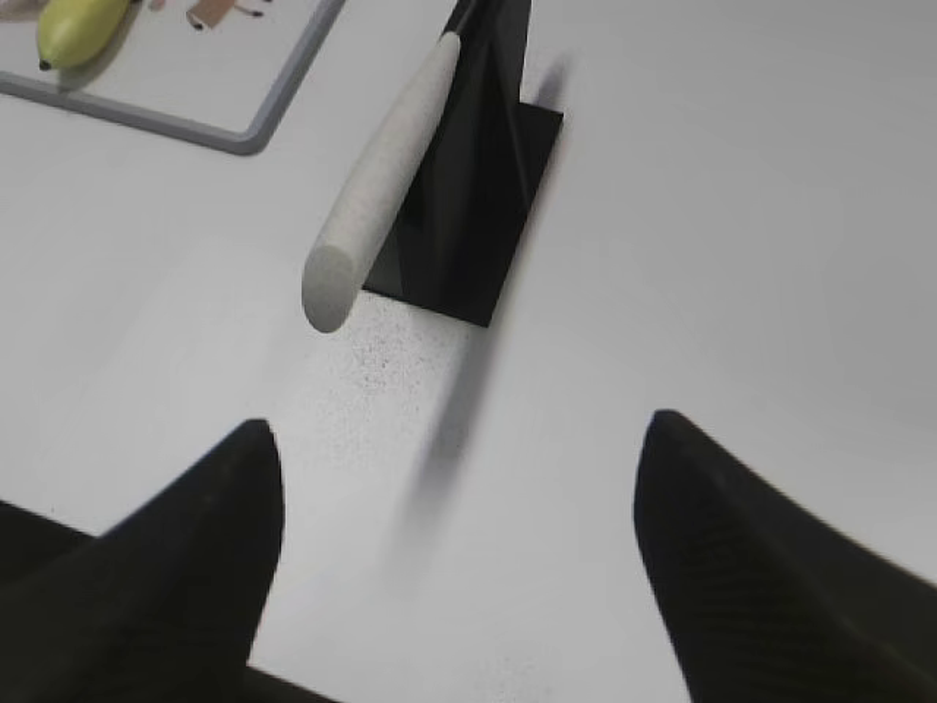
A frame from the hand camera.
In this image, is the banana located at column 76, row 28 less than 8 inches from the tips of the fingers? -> no
